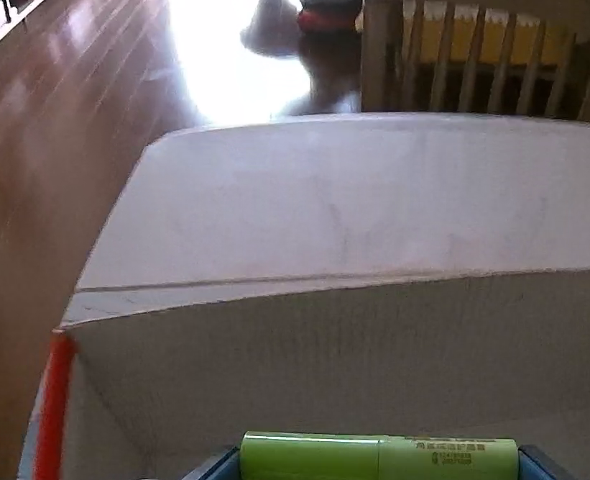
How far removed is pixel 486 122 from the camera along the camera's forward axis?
1.493 ft

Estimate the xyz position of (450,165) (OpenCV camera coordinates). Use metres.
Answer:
(0.121, -0.061, 0.410)

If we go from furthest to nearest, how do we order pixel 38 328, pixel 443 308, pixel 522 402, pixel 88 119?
pixel 88 119, pixel 38 328, pixel 522 402, pixel 443 308

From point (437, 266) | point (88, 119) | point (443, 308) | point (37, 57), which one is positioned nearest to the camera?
point (443, 308)

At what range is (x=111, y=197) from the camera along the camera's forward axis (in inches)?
65.46

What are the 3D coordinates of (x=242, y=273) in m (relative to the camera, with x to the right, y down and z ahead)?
(-0.033, 0.021, 0.340)

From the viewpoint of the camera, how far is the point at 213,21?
2.629m

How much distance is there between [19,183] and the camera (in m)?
1.762

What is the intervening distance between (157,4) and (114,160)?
161.2 cm

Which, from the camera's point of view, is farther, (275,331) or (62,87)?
(62,87)

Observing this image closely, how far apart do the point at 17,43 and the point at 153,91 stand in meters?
1.407

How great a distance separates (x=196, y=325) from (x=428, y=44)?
1710mm

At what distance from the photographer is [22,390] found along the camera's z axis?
1176 millimetres

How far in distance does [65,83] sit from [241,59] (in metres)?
0.838

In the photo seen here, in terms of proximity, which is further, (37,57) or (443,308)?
(37,57)

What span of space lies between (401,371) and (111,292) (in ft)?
0.668

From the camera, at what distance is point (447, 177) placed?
1.310ft

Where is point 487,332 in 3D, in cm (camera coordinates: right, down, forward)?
(7.7, 3.6, 20.4)

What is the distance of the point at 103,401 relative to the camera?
0.660 feet

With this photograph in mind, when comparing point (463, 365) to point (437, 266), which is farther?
point (437, 266)

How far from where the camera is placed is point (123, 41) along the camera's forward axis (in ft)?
8.388

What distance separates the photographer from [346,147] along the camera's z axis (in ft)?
1.409

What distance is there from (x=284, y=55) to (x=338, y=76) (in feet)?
1.040
